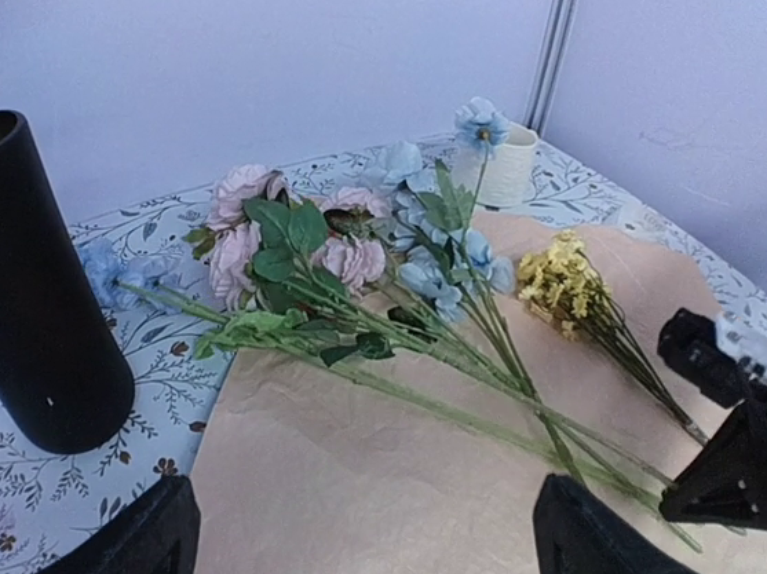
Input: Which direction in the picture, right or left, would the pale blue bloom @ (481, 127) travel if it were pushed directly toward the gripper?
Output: Left.
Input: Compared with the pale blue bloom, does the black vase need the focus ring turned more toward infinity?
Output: No.
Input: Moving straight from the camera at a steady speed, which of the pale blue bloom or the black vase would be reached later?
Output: The pale blue bloom.
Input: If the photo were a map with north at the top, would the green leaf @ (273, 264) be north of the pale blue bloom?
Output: No.
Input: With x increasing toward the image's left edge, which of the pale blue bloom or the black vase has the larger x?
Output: The black vase.
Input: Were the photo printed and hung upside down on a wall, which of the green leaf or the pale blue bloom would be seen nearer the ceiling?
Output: The green leaf.
